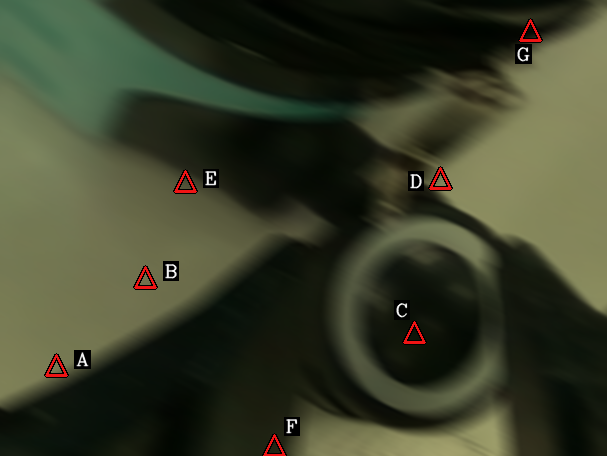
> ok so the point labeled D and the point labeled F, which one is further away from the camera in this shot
The point labeled D
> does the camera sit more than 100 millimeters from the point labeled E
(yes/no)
Yes
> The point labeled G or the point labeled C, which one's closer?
The point labeled G
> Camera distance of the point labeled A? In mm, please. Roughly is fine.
~224 millimeters
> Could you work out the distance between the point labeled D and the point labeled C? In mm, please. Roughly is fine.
~92 millimeters
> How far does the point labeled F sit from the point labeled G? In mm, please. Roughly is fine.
~69 millimeters
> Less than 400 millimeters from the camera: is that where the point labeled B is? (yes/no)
Yes
